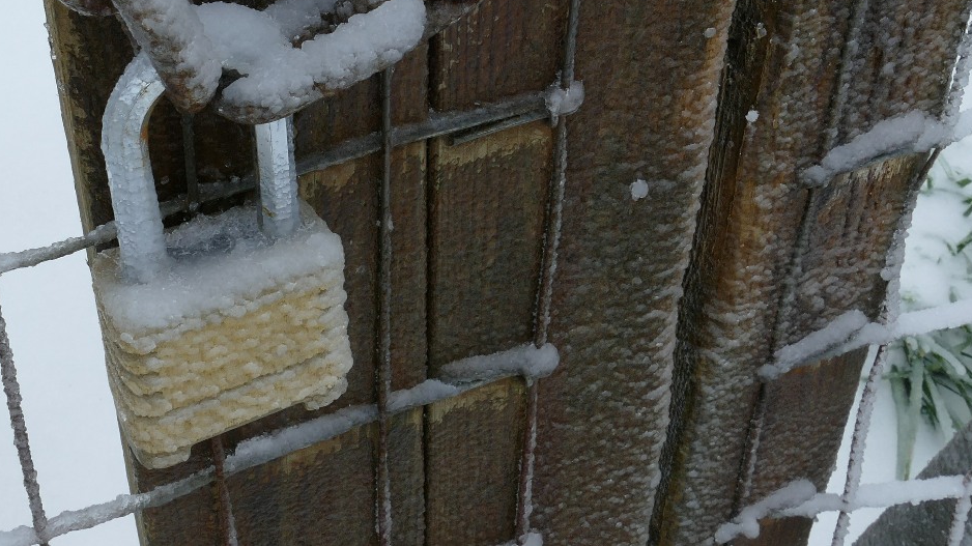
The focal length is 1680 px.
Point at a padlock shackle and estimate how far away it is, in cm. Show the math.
Location: (134, 170)
Edge pixels: (134, 57), (139, 282)
Apparent size = sqrt((139 - 134)^2 + (282 - 57)^2) = 225 px
Physical size ≈ 3.8 cm
Distance = focal length * physical size / apparent size = 1680 * 3.8 / 225 = 28.4 cm
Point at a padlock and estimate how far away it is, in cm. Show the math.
Location: (213, 296)
Edge pixels: (142, 53), (238, 425)
Apparent size = sqrt((238 - 142)^2 + (425 - 53)^2) = 384 px
Physical size ≈ 6.9 cm
Distance = focal length * physical size / apparent size = 1680 * 6.9 / 384 = 30.2 cm
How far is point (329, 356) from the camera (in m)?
0.315
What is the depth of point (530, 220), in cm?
36.8
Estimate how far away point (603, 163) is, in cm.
37.0
